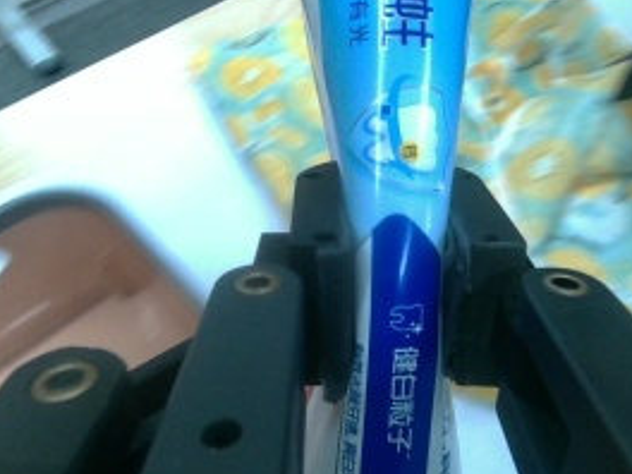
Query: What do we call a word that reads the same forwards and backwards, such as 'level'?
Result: It is called a palindrome.
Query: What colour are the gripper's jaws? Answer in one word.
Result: Black
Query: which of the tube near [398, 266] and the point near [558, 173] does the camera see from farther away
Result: It's the point near [558, 173].
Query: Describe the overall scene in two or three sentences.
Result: A dark gripper holds a blue and white tube printed with Chinese characters and a small tooth drawing. Behind it is a white surface with a brownish-pink container on the left. Material with a yellow and pale teal pattern lies blurred in the background.
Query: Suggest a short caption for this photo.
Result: Gripper holding a toothpaste-style tube
